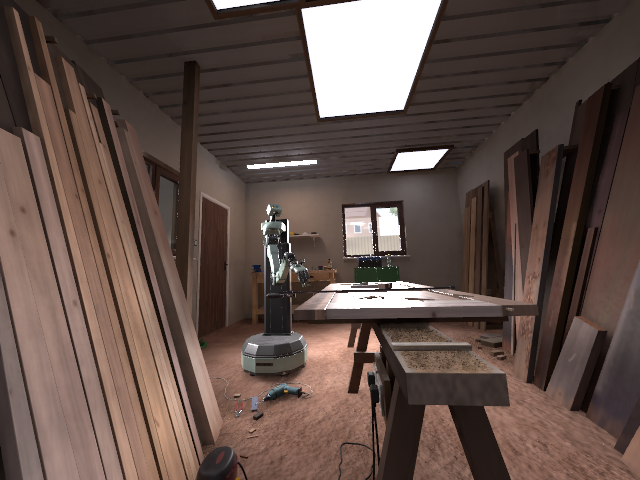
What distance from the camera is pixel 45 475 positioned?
0.541 m

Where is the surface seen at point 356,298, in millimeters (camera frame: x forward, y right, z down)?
(1274, 189, 303)

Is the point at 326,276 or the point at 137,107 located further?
the point at 326,276

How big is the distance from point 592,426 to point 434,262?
3443 mm

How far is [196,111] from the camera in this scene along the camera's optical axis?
217.5 centimetres

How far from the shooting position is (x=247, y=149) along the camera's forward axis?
3.789 m

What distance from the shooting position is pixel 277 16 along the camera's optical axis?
6.095 feet

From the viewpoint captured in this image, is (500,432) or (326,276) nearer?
(500,432)

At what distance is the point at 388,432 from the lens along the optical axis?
60.1 cm

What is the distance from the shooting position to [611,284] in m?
1.394

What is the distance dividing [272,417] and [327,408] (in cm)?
33.3

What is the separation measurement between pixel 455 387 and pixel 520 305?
1.745 feet

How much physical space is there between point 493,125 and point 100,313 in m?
4.423

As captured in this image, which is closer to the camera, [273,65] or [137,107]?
[273,65]

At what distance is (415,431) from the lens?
579 mm

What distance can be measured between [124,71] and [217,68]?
2.818ft

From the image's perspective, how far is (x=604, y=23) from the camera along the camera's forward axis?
199.2 centimetres

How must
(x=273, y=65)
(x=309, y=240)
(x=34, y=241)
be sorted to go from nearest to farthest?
(x=34, y=241)
(x=273, y=65)
(x=309, y=240)

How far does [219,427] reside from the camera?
4.411 feet

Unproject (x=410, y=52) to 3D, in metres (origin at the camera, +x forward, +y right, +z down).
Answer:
(2.174, 0.799, -1.655)

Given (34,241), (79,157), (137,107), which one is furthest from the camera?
(137,107)

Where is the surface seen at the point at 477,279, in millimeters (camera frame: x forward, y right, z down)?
(3477, 2223, 558)

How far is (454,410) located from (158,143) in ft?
11.158
